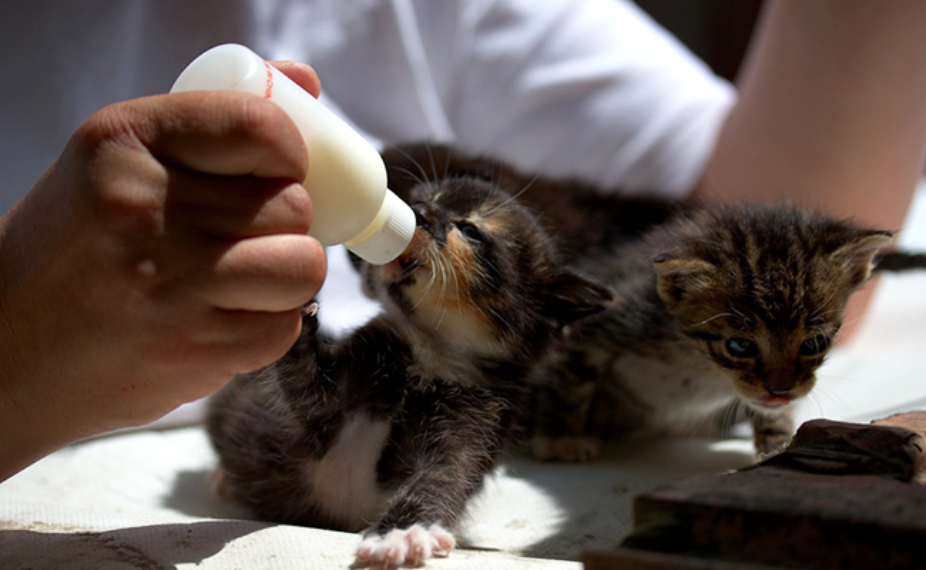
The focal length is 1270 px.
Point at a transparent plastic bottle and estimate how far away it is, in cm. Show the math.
Pixel: (328, 150)
Opposite edges: (217, 47), (405, 247)
Apparent size = sqrt((405 - 217)**2 + (247 - 47)**2) = 274 px
Actual size ~ 10.0 cm
Depth = focal length * actual size / apparent size = 1270 * 10.0 / 274 = 46.4 cm
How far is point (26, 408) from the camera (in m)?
0.462
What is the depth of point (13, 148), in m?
0.638
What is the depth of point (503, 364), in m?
0.587
